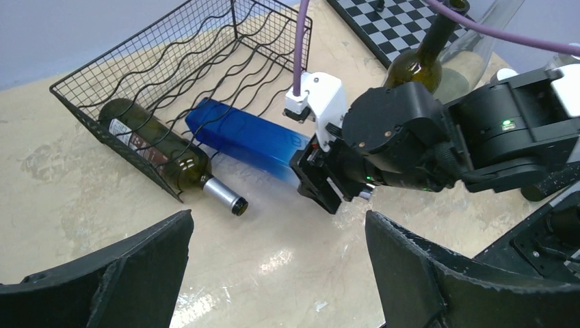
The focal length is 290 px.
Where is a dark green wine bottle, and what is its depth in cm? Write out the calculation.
Position in the image: (186, 171)
Opposite edges: (161, 175), (186, 140)
Apparent size = sqrt((186 - 161)^2 + (175 - 140)^2) = 43 px
True size: about 6.6 cm
Distance = focal length * true size / apparent size = 290 * 6.6 / 43 = 44.5 cm
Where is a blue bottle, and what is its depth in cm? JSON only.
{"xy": [262, 143], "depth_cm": 42.5}
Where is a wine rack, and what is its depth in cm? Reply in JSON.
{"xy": [214, 49], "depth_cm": 66.0}
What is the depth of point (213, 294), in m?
0.433
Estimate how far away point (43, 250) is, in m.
0.441
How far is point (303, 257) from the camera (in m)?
0.467
